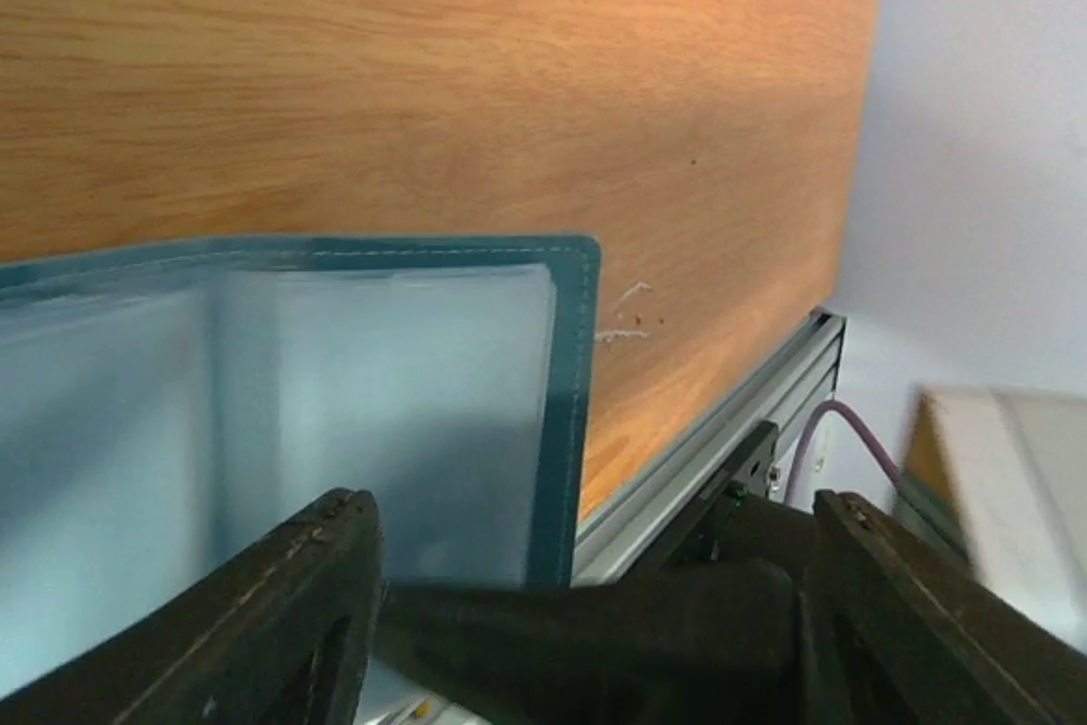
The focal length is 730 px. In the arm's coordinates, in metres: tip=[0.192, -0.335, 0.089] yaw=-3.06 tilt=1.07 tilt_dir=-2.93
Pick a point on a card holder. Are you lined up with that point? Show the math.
Card holder: pixel (370, 391)
Spot straight below the gripper: (219, 386)
Offset right in the picture: about 0.031 m
Offset up in the picture: about -0.015 m
Picture right, in the arm's axes = (cos(yaw), sin(yaw)) = (cos(-3.06), sin(-3.06)) = (-0.997, -0.082)
Picture up, in the arm's axes = (-sin(yaw), cos(yaw)) = (0.082, -0.997)
Move = offset right * picture right + offset up * picture up = 0.031 * (-0.997, -0.082) + (-0.015) * (0.082, -0.997) = (-0.032, 0.012) m
New position = tip + move = (0.192, -0.335) + (-0.032, 0.012) = (0.160, -0.323) m
Length of the move = sqrt((-0.032)^2 + 0.012^2) = 0.034 m
Lined up (within 0.02 m)? 0.034 >= 0.02, so no
